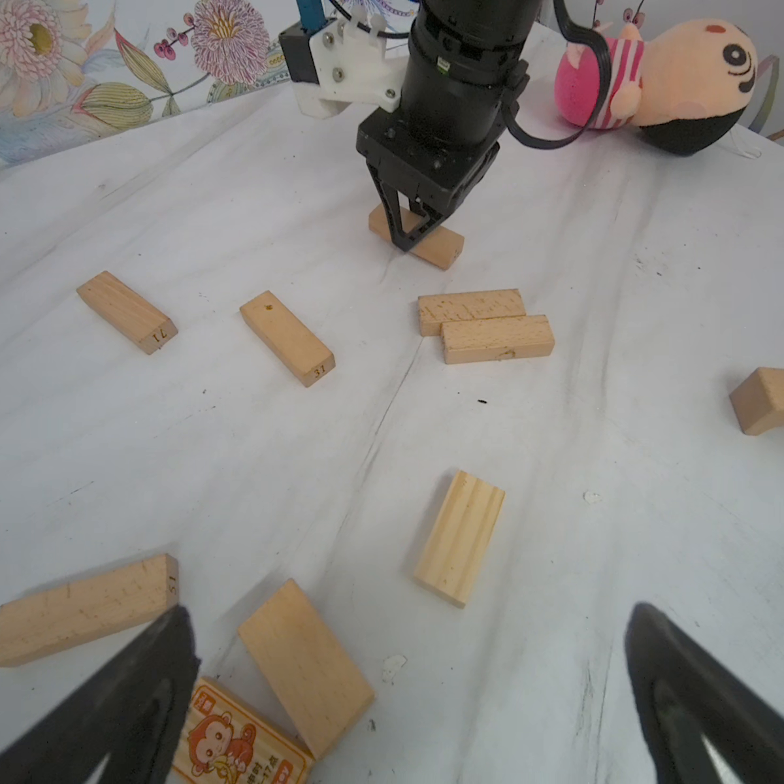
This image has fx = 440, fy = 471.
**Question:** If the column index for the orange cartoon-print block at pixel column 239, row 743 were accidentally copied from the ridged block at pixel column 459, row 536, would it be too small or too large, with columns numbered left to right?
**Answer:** too large

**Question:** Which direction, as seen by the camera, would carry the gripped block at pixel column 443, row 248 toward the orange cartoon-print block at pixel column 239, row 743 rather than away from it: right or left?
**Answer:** left

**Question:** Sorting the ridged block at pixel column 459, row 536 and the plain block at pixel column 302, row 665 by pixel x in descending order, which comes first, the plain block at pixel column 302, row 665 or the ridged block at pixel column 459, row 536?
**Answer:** the ridged block

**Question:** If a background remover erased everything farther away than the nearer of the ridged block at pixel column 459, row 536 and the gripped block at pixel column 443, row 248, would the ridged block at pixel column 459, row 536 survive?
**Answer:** yes

